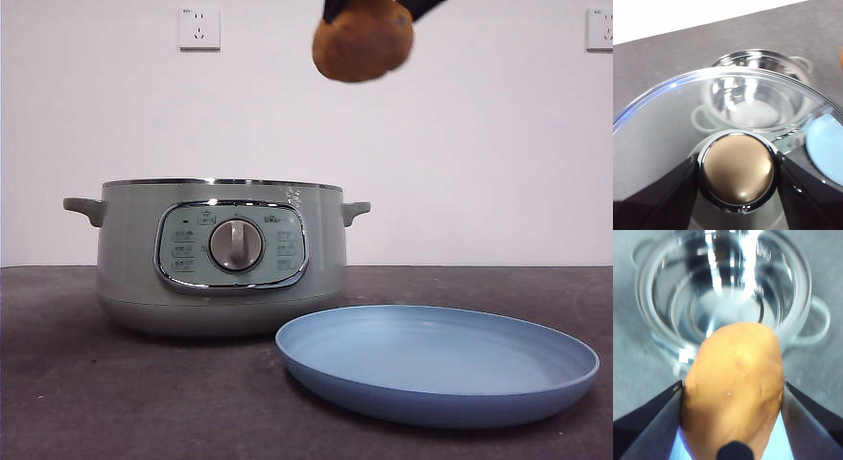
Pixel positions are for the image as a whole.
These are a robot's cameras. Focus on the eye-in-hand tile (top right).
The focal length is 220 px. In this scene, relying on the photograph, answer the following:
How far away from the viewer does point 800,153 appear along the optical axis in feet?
1.667

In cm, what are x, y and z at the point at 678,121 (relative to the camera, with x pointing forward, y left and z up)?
(56.7, 12.8, -1.5)

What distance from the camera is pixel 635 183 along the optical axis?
0.479m

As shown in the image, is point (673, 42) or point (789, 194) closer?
point (789, 194)

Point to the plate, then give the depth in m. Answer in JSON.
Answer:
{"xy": [841, 148], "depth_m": 0.503}

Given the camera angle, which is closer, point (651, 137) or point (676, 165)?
point (676, 165)

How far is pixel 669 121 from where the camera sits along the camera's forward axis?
569mm

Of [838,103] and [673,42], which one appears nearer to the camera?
[838,103]

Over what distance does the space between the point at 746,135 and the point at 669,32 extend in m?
0.805

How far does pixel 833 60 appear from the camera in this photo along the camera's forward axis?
0.701 m

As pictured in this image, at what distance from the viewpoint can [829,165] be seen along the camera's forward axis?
0.478m

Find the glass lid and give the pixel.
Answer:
(652, 134)

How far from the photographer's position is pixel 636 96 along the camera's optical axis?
0.634 meters

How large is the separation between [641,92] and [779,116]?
42.8cm

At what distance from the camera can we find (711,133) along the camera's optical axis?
0.443 meters

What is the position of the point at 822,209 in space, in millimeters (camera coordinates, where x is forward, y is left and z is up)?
(71, -31, -31)

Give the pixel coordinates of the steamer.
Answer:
(757,96)

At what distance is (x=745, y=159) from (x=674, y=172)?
0.035 m

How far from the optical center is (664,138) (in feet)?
1.771

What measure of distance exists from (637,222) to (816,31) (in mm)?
885
